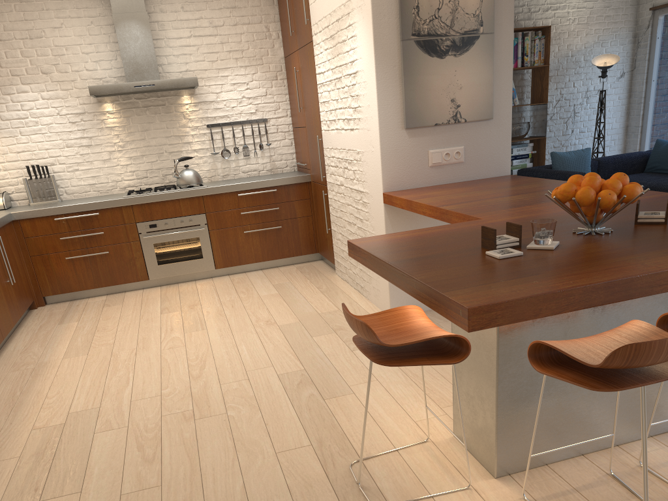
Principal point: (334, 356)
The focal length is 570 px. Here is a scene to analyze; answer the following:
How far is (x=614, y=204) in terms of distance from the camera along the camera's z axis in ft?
6.77

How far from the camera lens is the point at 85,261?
5.56m

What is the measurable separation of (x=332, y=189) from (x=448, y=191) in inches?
67.6

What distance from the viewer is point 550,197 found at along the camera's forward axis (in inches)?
87.5

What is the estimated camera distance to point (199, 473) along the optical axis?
2.59 m

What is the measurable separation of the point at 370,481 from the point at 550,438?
767mm

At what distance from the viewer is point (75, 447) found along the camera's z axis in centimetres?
293

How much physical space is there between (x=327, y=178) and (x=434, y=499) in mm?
3747

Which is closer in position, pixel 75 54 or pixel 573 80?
pixel 75 54

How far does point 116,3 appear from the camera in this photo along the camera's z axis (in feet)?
16.9

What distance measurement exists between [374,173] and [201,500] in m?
2.64

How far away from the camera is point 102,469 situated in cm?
271

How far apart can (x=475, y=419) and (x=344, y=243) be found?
3.02m

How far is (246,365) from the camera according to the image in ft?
12.2

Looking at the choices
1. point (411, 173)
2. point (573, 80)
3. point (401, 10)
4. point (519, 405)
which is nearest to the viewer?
point (519, 405)

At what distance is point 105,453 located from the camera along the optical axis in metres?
2.85

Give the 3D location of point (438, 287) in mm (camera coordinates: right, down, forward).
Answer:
(323, -215, 1764)

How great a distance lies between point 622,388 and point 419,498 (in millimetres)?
906

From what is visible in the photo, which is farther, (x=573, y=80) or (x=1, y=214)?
(x=573, y=80)

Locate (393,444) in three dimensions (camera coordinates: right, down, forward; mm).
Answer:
(277, 413, 2665)

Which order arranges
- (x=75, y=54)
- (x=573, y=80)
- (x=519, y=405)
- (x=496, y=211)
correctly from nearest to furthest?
(x=519, y=405)
(x=496, y=211)
(x=75, y=54)
(x=573, y=80)

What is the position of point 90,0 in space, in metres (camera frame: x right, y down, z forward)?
(-2.28, -3.33, 5.33)

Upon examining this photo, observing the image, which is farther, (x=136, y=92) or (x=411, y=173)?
(x=136, y=92)
